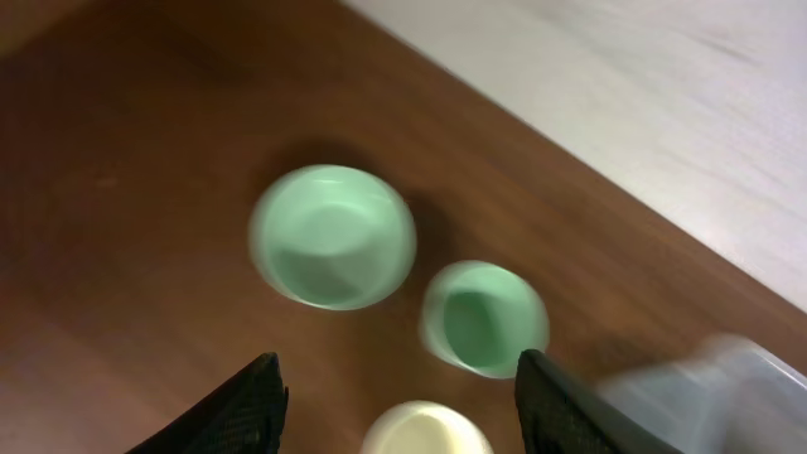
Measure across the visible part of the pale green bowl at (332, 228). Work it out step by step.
Actual span ≈ 12.0 cm
Edges: (332, 165), (332, 309)
Apparent span = 309 - 165 = 144 px
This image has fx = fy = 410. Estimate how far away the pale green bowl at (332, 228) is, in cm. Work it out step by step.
Depth = focal length × actual span / apparent span = 410 × 12.0 / 144 = 34.2 cm
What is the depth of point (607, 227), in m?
0.42
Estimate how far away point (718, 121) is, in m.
0.34
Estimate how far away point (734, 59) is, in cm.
29.8
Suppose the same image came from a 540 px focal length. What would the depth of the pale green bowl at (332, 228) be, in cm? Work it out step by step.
Depth = focal length × actual span / apparent span = 540 × 12.0 / 144 = 45.0 cm
